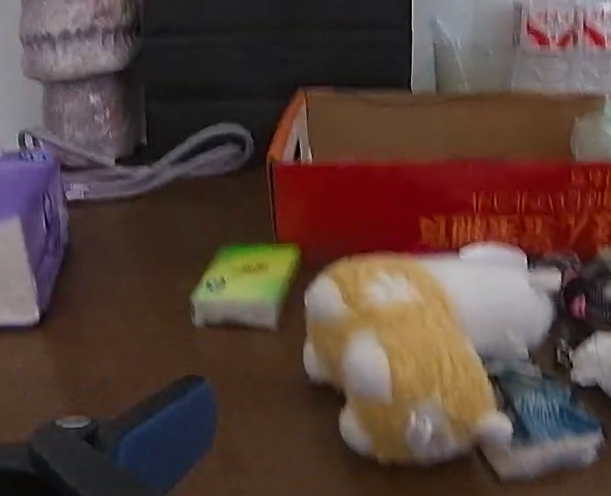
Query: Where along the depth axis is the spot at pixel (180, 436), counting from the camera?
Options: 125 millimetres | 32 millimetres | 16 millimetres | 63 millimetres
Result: 125 millimetres
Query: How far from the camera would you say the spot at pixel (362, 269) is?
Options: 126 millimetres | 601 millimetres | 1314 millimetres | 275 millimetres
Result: 275 millimetres
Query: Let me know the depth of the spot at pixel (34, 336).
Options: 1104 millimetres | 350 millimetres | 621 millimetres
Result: 350 millimetres
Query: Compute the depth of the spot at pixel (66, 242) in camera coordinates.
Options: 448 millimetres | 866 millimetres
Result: 448 millimetres
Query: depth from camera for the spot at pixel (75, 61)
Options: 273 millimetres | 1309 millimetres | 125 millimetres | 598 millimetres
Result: 598 millimetres
